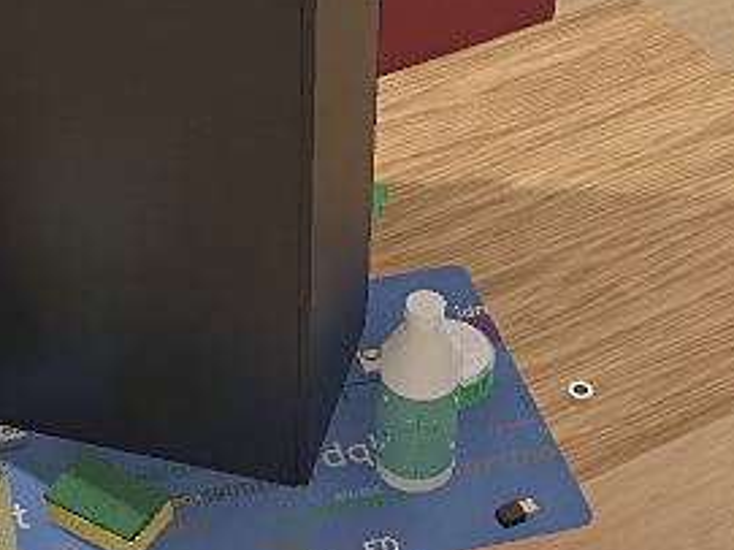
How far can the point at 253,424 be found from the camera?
4.791 ft

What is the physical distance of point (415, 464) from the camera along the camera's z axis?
4.845 ft

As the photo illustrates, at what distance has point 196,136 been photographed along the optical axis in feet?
4.212

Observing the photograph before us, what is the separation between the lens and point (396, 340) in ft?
4.671

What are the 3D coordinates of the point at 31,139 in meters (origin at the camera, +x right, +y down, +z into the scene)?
(-0.243, -0.098, 1.322)

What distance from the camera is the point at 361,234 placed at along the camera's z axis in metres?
1.534

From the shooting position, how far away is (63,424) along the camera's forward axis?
1516 millimetres

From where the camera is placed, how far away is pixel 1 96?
1303 mm

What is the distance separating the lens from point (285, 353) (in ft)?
4.595

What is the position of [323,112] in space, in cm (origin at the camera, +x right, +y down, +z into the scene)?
(-3.0, -11.3, 128.2)

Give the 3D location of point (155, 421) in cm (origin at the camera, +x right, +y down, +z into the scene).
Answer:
(-17.1, 11.8, 148.6)

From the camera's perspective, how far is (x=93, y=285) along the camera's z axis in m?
1.404
